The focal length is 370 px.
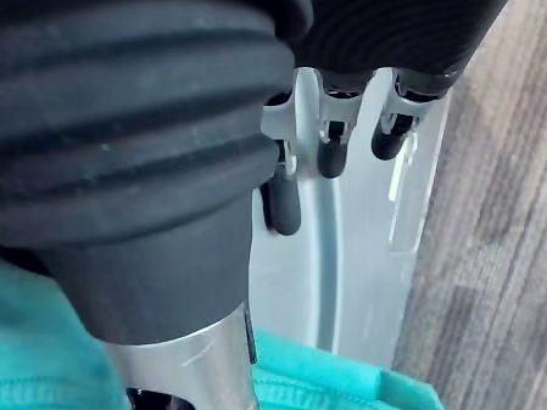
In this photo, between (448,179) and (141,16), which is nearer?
(141,16)

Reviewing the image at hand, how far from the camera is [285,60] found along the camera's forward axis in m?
0.065

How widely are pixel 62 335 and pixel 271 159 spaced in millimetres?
82

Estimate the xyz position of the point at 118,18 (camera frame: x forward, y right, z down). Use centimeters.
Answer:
(4.8, -1.8, -2.2)

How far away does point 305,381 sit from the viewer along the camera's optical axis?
14.2 cm

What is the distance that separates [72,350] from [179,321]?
0.065 m

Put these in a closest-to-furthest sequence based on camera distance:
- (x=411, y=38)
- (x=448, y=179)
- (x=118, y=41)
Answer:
(x=118, y=41) < (x=411, y=38) < (x=448, y=179)

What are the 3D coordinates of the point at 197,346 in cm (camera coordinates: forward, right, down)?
(6.2, -1.3, 2.4)

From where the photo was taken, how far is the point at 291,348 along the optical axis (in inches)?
5.69

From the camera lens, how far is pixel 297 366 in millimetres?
143

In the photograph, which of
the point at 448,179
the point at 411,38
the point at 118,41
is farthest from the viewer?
the point at 448,179

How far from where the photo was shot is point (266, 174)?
0.214ft

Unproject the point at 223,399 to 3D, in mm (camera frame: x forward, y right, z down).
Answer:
(65, -9, 36)

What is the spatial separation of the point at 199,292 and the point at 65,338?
68mm

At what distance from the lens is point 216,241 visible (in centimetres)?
6.1

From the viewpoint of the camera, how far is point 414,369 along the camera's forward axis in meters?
0.335

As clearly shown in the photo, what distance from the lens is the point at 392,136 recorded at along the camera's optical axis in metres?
0.160

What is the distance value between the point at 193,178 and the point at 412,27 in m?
0.069

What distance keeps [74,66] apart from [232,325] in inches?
1.77

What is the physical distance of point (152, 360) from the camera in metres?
0.060

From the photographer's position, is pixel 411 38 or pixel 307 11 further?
pixel 411 38
